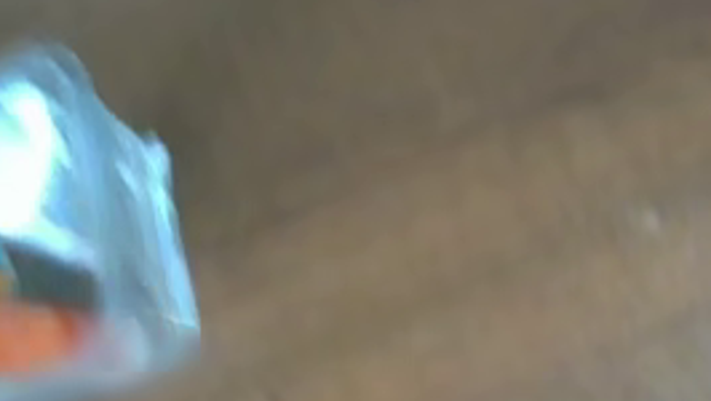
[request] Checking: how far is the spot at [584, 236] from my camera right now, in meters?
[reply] 0.379 meters
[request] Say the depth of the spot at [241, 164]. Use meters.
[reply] 0.428 meters
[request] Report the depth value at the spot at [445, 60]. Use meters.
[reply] 0.415 meters
